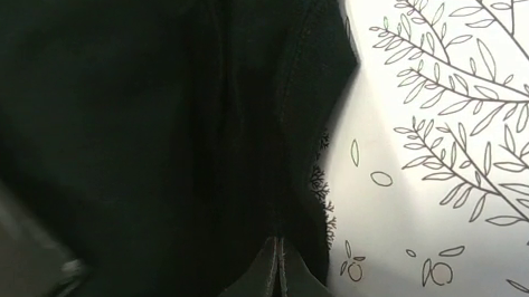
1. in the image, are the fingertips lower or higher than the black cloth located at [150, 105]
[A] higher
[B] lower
B
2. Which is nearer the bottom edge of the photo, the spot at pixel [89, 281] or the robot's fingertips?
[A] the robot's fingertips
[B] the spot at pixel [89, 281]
B
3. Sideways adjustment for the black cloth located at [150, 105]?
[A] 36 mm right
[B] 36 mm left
B
